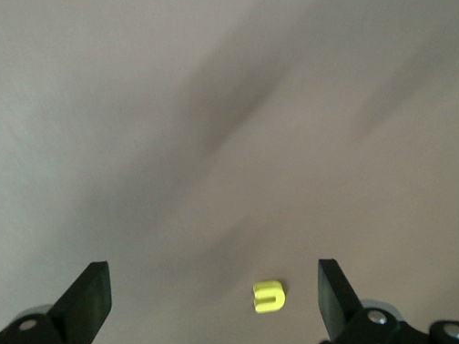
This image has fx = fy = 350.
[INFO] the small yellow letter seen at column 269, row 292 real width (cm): 2
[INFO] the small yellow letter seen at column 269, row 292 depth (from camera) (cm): 27
